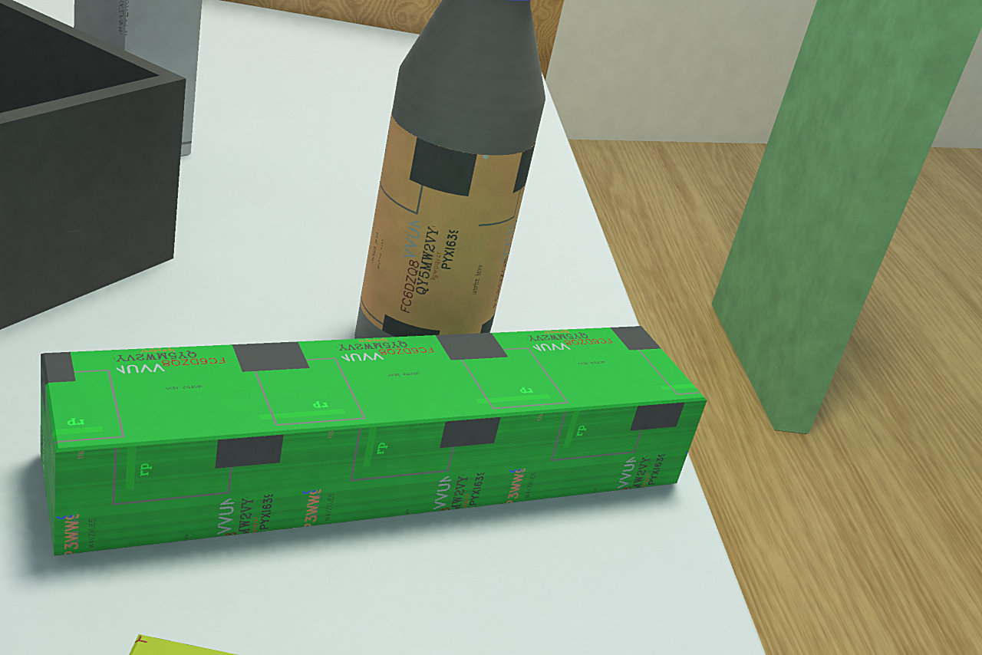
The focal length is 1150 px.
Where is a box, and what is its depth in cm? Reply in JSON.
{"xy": [350, 430], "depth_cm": 32.3}
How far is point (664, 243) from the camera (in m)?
2.83
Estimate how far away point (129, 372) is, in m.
0.32
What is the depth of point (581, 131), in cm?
332.4
